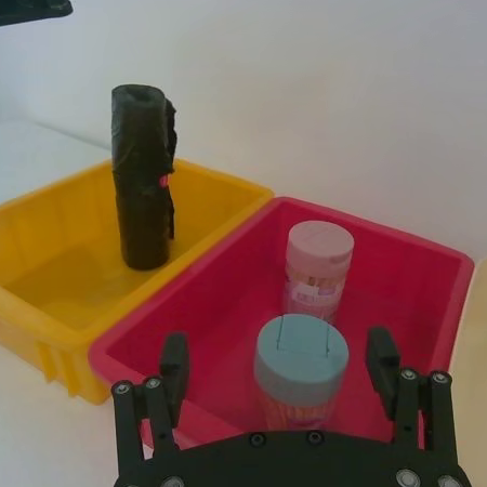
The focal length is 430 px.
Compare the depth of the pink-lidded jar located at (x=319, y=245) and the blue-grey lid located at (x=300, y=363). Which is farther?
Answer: The pink-lidded jar is further away.
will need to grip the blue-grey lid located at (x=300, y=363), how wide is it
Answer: Approximately 5 cm.
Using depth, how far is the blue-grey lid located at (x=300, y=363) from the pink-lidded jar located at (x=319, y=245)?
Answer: Just about 12 cm.
